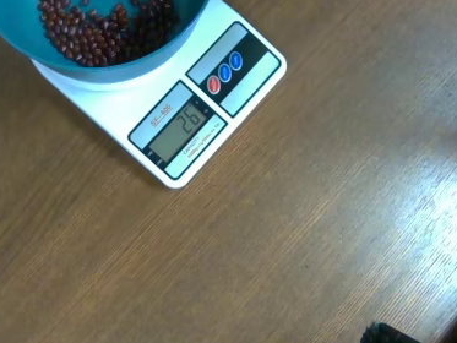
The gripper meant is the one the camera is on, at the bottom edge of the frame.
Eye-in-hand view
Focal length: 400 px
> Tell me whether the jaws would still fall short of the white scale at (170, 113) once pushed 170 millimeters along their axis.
Yes.
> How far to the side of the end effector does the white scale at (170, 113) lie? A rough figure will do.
8 millimeters left.
